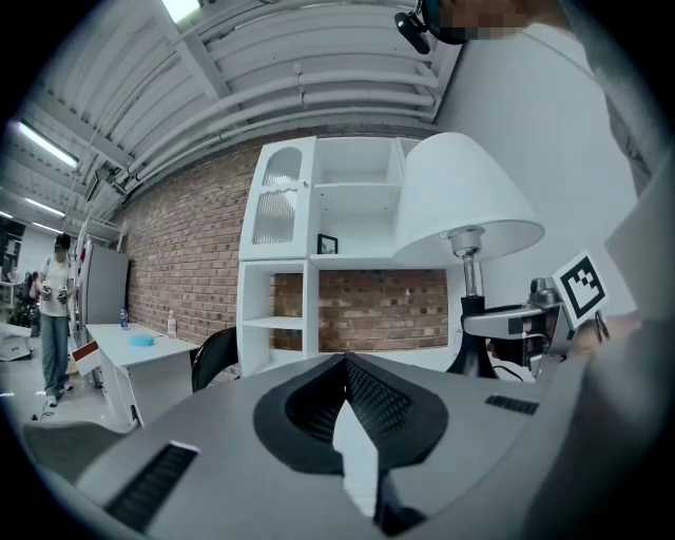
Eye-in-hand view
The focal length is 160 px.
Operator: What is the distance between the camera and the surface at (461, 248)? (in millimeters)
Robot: It's about 184 mm away.
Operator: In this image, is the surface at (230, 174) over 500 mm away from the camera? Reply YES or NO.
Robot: YES
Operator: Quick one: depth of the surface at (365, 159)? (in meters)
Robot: Estimated at 0.78 m.
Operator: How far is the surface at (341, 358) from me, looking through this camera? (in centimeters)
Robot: Approximately 10 cm.
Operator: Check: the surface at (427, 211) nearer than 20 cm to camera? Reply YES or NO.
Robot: YES
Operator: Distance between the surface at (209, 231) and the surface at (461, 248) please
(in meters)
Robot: Close to 1.41 m.
